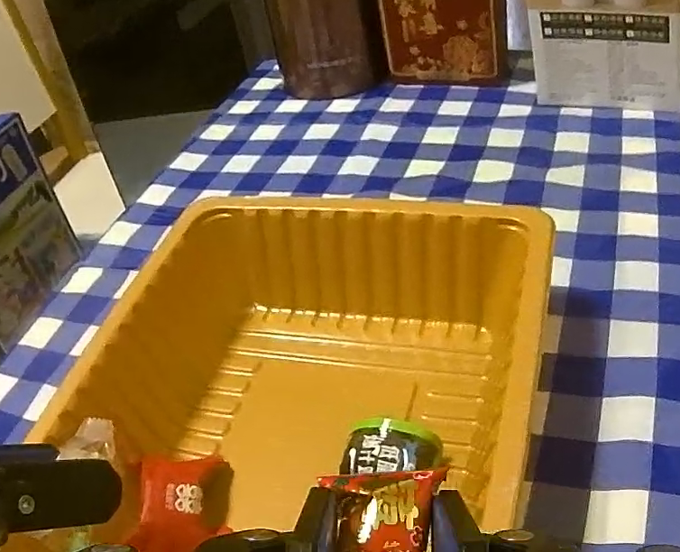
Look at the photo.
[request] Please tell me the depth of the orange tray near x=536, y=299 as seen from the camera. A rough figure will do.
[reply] approx. 295 millimetres
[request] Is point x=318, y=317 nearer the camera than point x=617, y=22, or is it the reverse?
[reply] point x=318, y=317
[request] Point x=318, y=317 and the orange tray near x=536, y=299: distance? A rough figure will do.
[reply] approx. 151 millimetres
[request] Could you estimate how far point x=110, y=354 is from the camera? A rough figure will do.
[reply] approx. 322 millimetres
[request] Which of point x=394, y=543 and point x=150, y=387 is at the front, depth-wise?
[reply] point x=394, y=543
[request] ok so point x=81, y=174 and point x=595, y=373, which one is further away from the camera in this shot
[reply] point x=81, y=174
